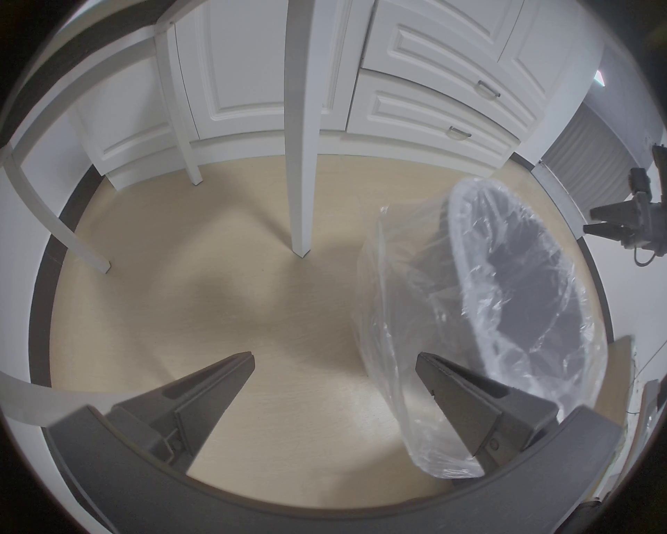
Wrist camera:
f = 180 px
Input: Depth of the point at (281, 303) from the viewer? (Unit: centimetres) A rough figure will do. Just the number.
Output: 29
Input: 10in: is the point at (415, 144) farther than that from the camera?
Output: yes
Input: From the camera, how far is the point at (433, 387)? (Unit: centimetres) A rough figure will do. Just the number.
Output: 7
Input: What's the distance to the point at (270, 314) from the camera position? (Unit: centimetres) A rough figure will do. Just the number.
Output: 28
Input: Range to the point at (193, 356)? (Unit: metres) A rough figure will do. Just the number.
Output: 0.23
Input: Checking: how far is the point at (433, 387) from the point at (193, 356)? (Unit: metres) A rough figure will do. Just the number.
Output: 0.33
